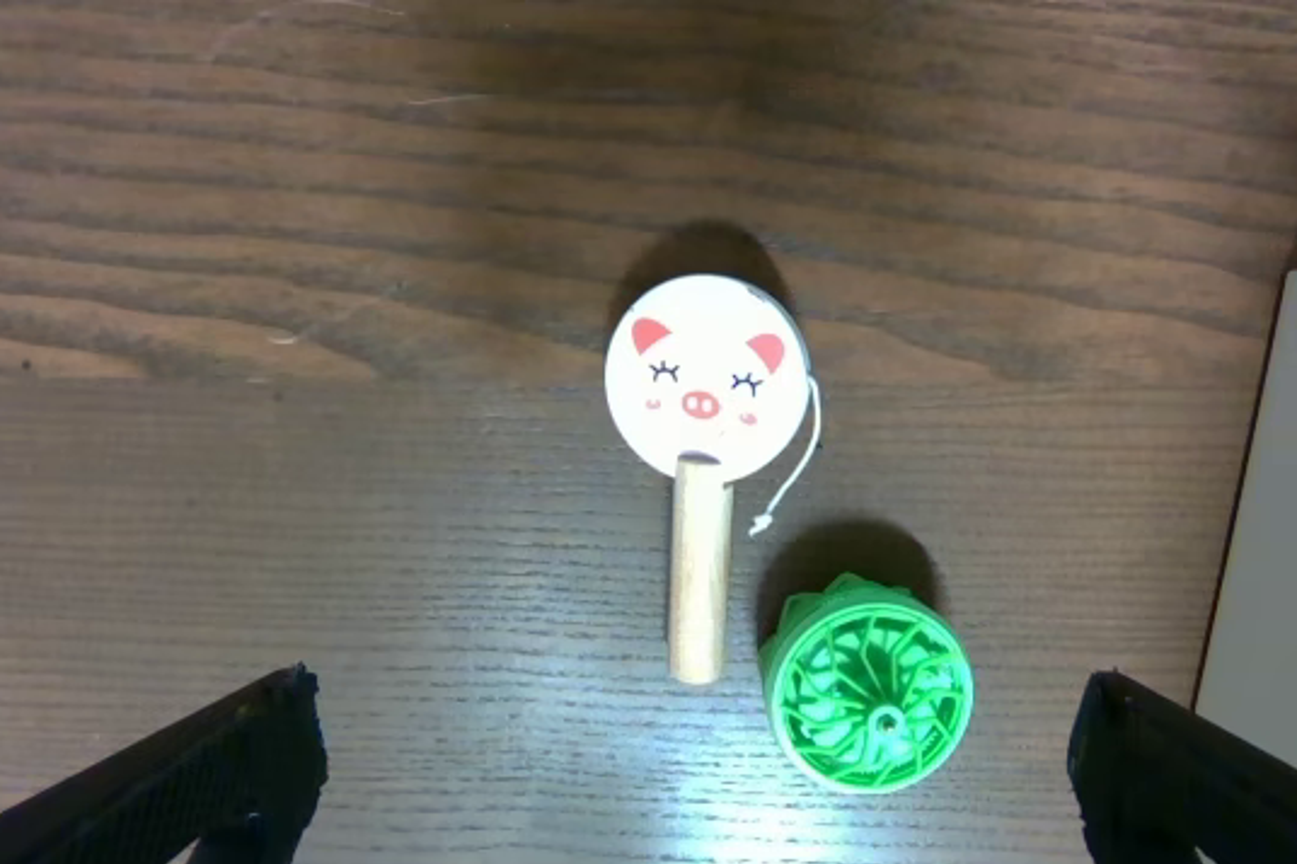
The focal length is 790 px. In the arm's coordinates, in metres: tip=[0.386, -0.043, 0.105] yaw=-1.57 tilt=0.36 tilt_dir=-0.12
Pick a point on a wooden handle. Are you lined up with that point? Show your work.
Wooden handle: at (705, 494)
Going straight down, the gripper lands at: (661, 519)
Error right in the image ≈ 0.010 m
Error up in the image ≈ 0.010 m
Image right, in the arm's axes = (cos(yaw), sin(yaw)) = (cos(-1.57), sin(-1.57)) = (0.001, -1.000)
Image up, in the arm's axes = (-sin(yaw), cos(yaw)) = (1.000, 0.001)
Move = error right · image right + error up · image up = 0.010 · (0.001, -1.000) + 0.010 · (1.000, 0.001) = (0.010, -0.010) m
Target = tip + move = (0.386, -0.043) + (0.010, -0.010) = (0.396, -0.053) m
Length of the move = √(0.010² + (-0.010)²) = 0.014 m
Lined up (within 0.02 m)? 0.014 < 0.02, so yes
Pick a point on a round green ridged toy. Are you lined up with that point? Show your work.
Round green ridged toy: at (865, 666)
Going straight down, the gripper lands at: (661, 519)
Error right in the image ≈ 0.049 m
Error up in the image ≈ -0.031 m
Image right, in the arm's axes = (cos(yaw), sin(yaw)) = (cos(-1.57), sin(-1.57)) = (0.001, -1.000)
Image up, in the arm's axes = (-sin(yaw), cos(yaw)) = (1.000, 0.001)
Move = error right · image right + error up · image up = 0.049 · (0.001, -1.000) + (-0.031) · (1.000, 0.001) = (-0.031, -0.049) m
Target = tip + move = (0.386, -0.043) + (-0.031, -0.049) = (0.355, -0.092) m
Length of the move = √((-0.031)² + (-0.049)²) = 0.058 m
Lined up (within 0.02 m)? 0.058 ≥ 0.02, so no
